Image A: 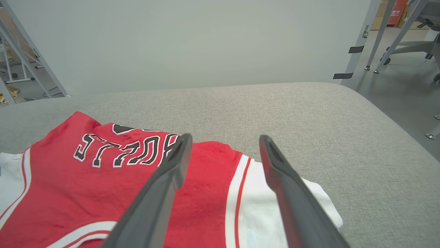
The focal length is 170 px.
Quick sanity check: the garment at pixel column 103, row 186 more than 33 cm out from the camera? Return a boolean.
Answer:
false
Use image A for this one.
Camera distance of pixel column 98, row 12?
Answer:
approx. 53 cm
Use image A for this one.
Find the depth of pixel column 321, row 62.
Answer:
approx. 58 cm
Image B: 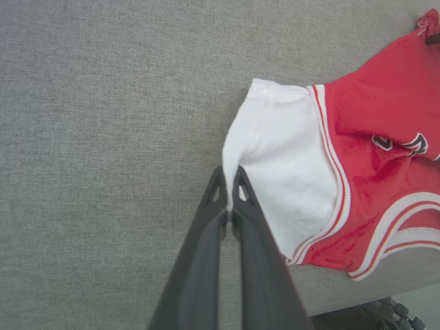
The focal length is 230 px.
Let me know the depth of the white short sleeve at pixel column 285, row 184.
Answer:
approx. 16 cm
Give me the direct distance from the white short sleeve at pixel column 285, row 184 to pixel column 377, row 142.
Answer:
approx. 12 cm
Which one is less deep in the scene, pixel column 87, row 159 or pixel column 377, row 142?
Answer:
pixel column 87, row 159
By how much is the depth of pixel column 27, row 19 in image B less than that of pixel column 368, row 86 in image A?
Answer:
109 cm
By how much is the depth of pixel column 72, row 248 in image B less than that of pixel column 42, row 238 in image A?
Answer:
3 cm
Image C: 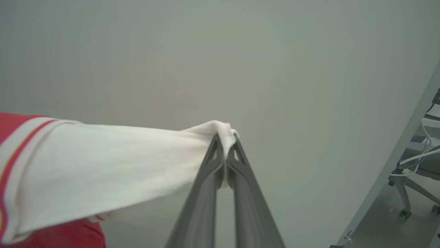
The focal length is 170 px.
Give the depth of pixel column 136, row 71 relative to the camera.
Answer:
approx. 31 cm
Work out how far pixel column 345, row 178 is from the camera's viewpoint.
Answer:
approx. 37 cm
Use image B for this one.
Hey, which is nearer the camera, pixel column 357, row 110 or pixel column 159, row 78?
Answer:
pixel column 159, row 78
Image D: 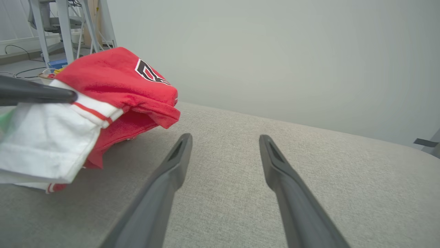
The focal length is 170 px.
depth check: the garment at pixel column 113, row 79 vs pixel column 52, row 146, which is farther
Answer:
the garment at pixel column 113, row 79
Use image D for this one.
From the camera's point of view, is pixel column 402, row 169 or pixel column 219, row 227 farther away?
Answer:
pixel column 402, row 169
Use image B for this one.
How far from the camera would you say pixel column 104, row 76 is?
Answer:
approx. 16 cm
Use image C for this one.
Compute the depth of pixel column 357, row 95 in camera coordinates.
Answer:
approx. 32 cm
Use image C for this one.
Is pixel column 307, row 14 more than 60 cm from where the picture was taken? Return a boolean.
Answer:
false
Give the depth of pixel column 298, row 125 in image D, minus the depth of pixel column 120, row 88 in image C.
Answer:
8 cm
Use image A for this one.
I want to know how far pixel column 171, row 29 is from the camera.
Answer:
approx. 55 cm
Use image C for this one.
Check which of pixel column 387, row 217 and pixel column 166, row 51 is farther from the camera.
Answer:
pixel column 387, row 217
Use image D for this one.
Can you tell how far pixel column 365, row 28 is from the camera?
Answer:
approx. 41 cm
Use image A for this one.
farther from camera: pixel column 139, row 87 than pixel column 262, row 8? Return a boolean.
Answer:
true
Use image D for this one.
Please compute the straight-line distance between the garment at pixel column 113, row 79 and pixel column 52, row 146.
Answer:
approx. 7 cm
